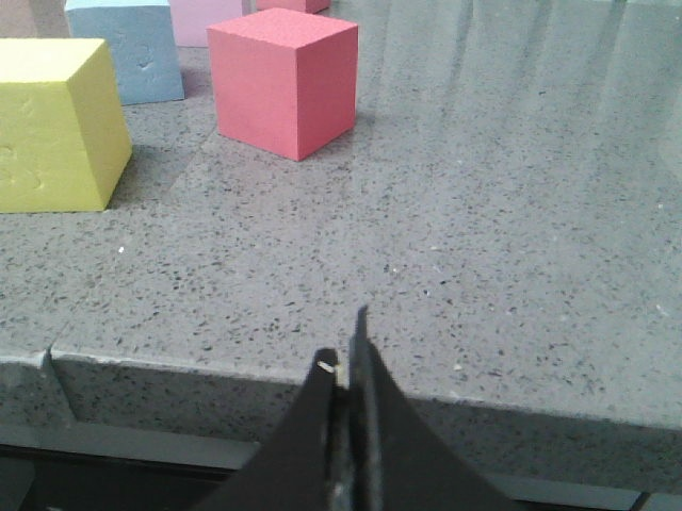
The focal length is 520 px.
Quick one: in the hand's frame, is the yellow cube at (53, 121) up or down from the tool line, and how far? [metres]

It's 0.041 m up in the gripper's frame.

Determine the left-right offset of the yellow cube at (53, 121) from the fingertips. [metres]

0.121 m to the left, approximately.

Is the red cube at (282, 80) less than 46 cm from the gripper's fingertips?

yep

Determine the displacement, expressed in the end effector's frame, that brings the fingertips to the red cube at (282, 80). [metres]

It's 0.032 m to the left, 0.054 m up and 0.184 m forward in the gripper's frame.

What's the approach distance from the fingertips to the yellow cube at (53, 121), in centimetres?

Around 12.4 cm forward.

